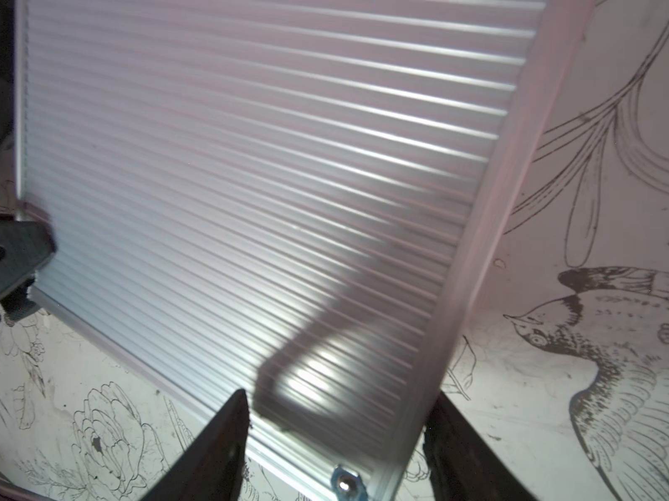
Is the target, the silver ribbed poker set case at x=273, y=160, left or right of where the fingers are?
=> left
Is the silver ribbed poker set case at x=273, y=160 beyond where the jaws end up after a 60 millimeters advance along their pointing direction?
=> No
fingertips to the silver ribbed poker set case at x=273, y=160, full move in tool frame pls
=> 20 millimeters left, 71 millimeters up, 25 millimeters forward
